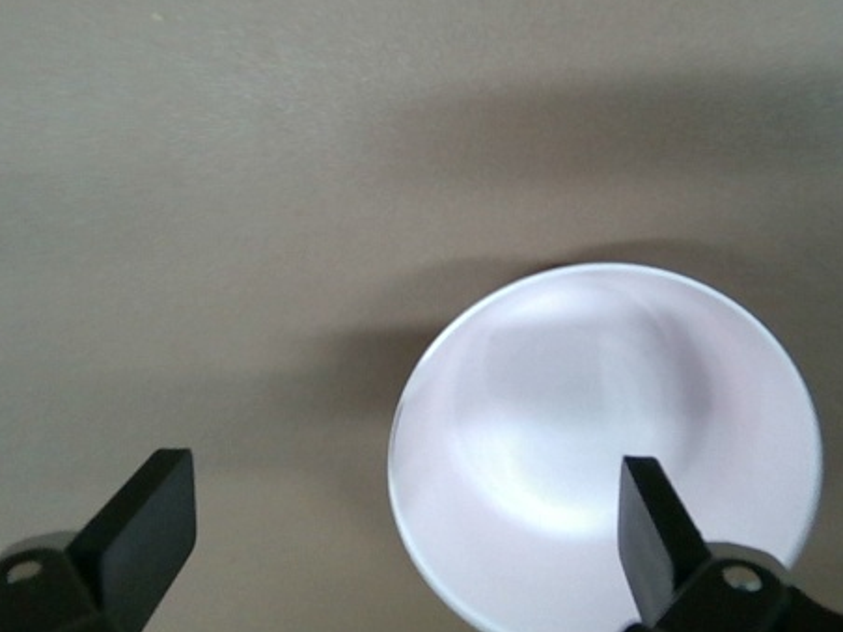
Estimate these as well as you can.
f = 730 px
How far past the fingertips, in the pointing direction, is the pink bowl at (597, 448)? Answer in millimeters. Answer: Roughly 75 millimeters ahead of the tips.
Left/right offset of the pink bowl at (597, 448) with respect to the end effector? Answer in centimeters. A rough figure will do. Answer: My estimate is 6 centimeters right.
